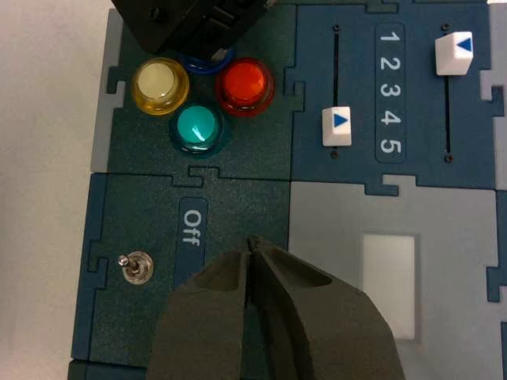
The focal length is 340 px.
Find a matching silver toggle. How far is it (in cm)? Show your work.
Pixel: (135, 268)
Edges: (132, 251), (143, 284)
Span in pixels = √((143 - 132)² + (284 - 251)²) = 35 px
Real span ≈ 1.7 cm
Distance = focal length · real span / span in pixels = 340 · 1.7 / 35 = 16.5 cm
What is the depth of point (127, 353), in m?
0.169
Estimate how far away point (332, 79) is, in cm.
17.5
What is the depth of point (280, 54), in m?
0.180
